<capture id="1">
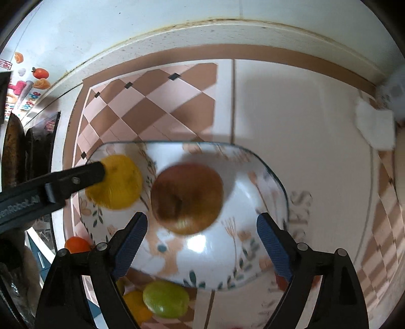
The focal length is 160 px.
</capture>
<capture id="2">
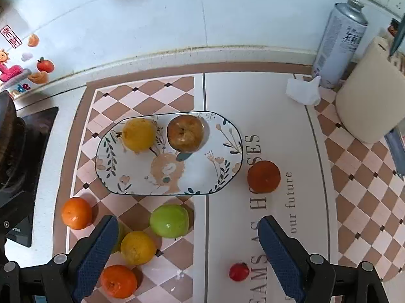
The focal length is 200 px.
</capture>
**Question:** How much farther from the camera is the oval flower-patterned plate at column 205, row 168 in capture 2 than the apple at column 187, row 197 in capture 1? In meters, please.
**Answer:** 0.241 m

